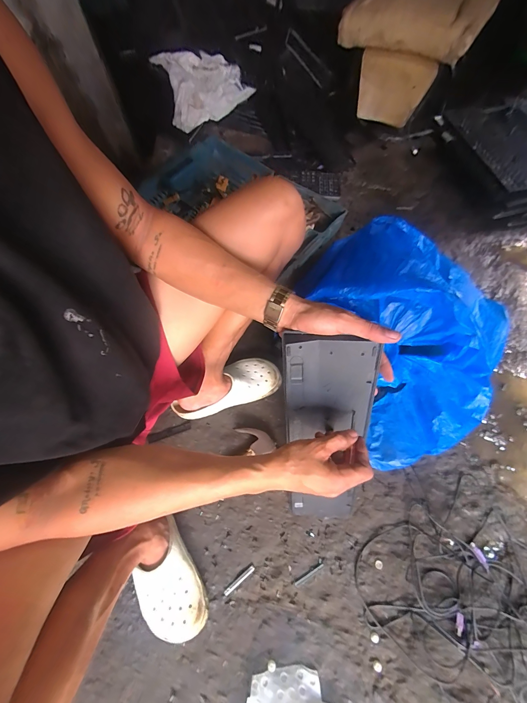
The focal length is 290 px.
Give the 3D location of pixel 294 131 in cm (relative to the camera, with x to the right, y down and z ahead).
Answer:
(12.1, -86.0, 112.4)

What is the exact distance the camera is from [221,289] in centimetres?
38.5

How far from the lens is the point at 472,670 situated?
1.613 ft

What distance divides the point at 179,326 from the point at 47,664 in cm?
41.1

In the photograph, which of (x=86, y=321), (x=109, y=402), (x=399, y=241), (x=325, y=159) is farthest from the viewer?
(x=325, y=159)

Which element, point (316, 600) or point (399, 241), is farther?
point (399, 241)

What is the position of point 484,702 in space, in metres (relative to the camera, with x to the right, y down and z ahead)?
(0.364, 0.579, 0.474)

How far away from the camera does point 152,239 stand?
38.5cm

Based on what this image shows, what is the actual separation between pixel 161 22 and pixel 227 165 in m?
0.823

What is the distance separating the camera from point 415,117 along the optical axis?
1094mm

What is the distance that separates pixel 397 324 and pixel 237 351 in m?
0.403

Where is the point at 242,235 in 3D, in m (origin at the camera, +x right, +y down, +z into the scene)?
(-0.030, -0.170, 0.421)

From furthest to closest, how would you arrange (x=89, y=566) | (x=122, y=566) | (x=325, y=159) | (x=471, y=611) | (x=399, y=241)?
(x=325, y=159)
(x=399, y=241)
(x=471, y=611)
(x=122, y=566)
(x=89, y=566)

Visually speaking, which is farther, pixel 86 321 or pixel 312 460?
pixel 312 460

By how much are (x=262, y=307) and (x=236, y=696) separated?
0.653 metres

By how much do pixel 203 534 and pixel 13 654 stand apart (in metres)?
0.376

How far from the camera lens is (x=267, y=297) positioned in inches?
14.42

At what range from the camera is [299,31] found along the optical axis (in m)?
1.314

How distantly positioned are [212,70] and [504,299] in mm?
1294

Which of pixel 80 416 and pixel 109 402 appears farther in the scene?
pixel 109 402

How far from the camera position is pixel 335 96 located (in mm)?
1244

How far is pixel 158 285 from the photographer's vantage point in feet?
1.447

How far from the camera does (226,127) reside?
1294 mm
